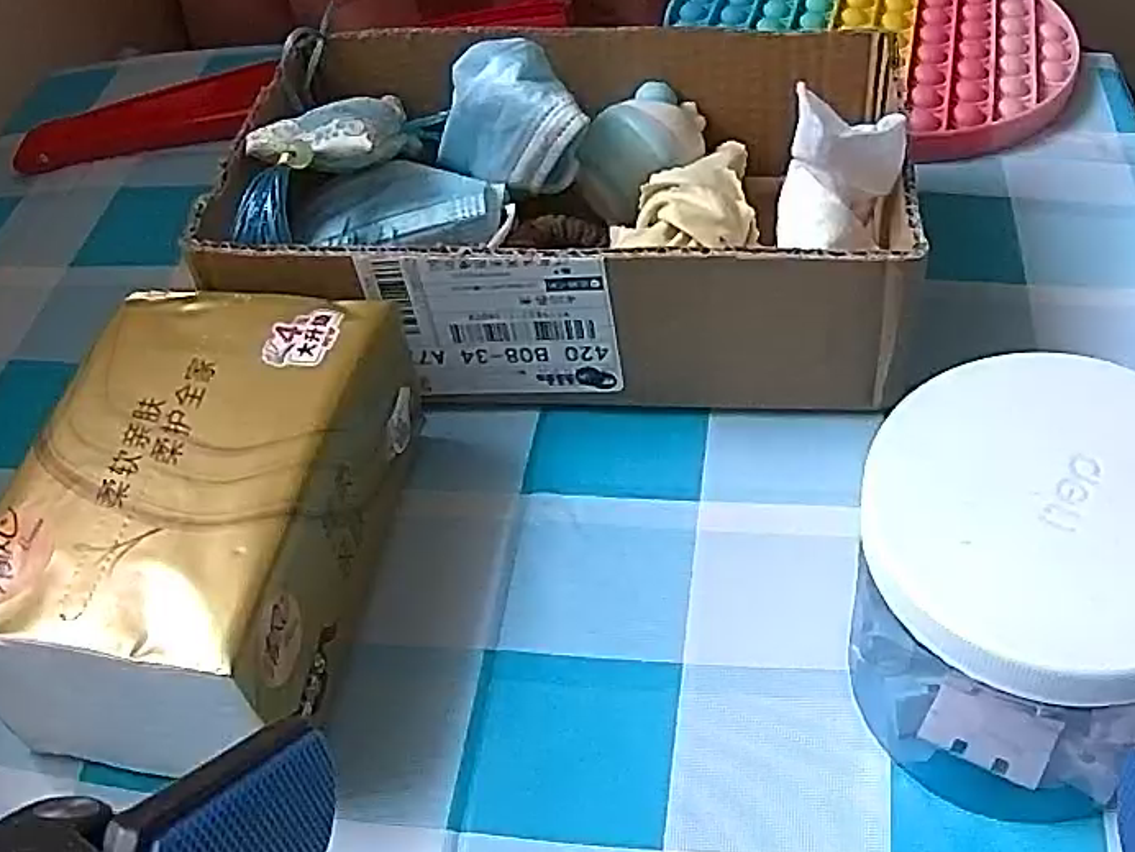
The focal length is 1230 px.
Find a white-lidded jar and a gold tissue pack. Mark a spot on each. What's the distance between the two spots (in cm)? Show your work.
White-lidded jar: at (1068, 542), depth ≈ 26.4 cm
Gold tissue pack: at (166, 578), depth ≈ 27.1 cm
Gap across the image ≈ 21.0 cm
Depth gap = 27.1 - 26.4 = 0.7 cm
Straight-line distance = √(gap across the image² + depth gap²) = √(21.0² + 0.7²) = 21.0 cm
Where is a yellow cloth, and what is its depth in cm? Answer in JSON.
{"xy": [686, 207], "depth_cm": 38.2}
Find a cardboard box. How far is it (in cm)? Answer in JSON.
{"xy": [768, 327], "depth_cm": 36.1}
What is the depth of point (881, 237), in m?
0.39
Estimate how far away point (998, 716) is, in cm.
26.6
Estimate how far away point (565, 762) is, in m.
0.31
